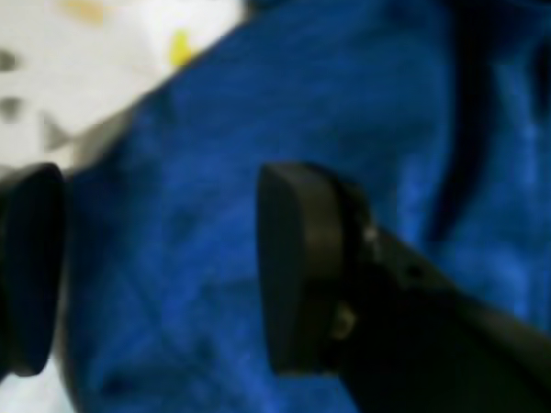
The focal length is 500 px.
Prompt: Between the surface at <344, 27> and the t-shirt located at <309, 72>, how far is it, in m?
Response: 0.021

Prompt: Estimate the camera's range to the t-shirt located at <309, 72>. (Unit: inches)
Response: 6.4

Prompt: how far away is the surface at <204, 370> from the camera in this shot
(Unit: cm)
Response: 13.9

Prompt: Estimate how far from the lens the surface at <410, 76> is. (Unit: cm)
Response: 18.7

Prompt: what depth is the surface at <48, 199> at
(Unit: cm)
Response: 9.8

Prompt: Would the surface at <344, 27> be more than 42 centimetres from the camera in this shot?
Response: No.

